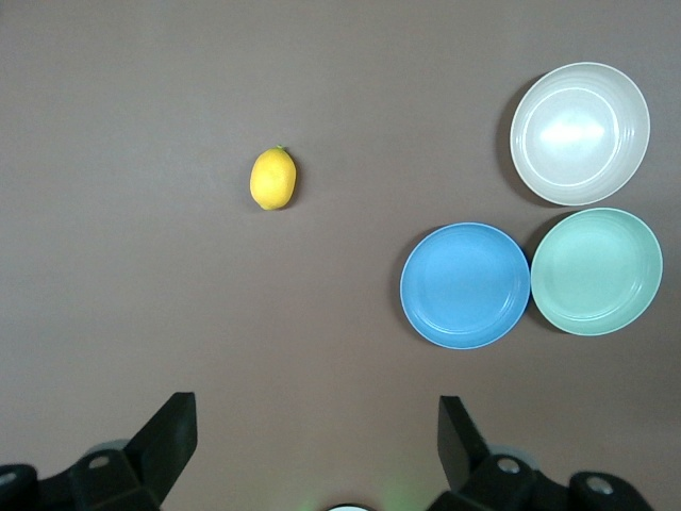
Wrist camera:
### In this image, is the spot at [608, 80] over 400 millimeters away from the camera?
Yes.

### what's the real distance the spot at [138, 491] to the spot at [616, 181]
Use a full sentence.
The estimated distance from the spot at [616, 181] to the spot at [138, 491] is 701 millimeters.

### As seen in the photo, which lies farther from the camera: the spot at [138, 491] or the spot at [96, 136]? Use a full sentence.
Out of the spot at [138, 491] and the spot at [96, 136], the one further from the camera is the spot at [96, 136].

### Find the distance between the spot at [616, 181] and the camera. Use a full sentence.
In camera coordinates, the spot at [616, 181] has a depth of 602 millimeters.

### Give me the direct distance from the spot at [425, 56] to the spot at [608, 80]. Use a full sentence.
A string stretched from the spot at [425, 56] to the spot at [608, 80] would measure 259 millimeters.

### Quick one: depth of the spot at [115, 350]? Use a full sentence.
The range from the camera to the spot at [115, 350] is 677 millimeters.

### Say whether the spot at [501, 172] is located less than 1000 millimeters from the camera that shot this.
Yes.

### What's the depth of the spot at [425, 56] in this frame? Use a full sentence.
From the viewpoint of this photo, the spot at [425, 56] is 591 millimeters away.

